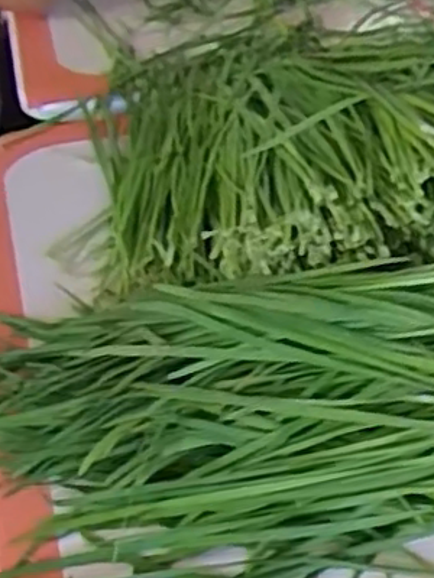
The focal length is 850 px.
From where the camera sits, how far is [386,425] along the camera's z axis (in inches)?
17.97

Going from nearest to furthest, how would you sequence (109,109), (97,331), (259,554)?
1. (259,554)
2. (97,331)
3. (109,109)

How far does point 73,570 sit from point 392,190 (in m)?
0.29

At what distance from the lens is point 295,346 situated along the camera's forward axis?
47.6 centimetres

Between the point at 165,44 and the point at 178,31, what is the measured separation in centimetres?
1.8

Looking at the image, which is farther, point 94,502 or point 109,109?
point 109,109

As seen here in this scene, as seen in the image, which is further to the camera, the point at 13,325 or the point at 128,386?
the point at 13,325

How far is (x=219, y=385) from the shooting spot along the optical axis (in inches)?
18.89

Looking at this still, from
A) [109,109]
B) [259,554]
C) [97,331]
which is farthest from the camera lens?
[109,109]

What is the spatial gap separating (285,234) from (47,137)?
12.21 inches

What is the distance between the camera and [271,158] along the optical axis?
57.0cm

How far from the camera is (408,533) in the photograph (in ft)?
1.48

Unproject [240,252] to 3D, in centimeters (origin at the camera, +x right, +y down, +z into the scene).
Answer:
(1.5, -2.2, 52.8)

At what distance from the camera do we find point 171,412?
47.9 cm

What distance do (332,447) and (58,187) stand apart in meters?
0.37

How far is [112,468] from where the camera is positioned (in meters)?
0.50

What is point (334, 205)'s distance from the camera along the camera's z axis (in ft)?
1.69

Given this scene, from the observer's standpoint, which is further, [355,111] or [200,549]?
[355,111]

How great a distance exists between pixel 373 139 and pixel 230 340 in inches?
6.99

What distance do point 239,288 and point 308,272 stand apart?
43 millimetres

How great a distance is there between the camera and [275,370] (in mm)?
477

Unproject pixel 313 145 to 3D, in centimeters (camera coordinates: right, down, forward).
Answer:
(6.4, -9.4, 56.5)

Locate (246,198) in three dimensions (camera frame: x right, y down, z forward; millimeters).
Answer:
(19, -56, 535)
